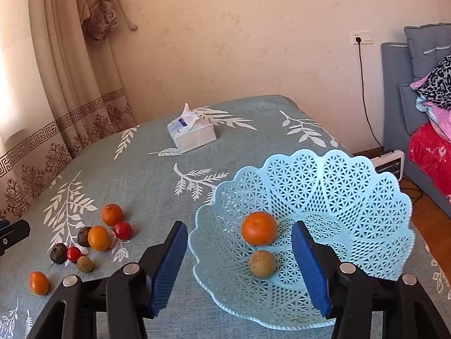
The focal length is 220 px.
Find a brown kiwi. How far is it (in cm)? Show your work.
Pixel: (262, 263)
Edge pixels: (248, 264), (277, 264)
Apparent size = 277 - 248 = 29 px
Real size ≈ 2.7 cm
Depth = focal length · real size / apparent size = 220 · 2.7 / 29 = 20.5 cm
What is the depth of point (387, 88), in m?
1.19
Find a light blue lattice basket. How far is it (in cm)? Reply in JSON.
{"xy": [347, 186], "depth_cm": 24.2}
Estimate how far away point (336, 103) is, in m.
1.31
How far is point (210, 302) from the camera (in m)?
0.19
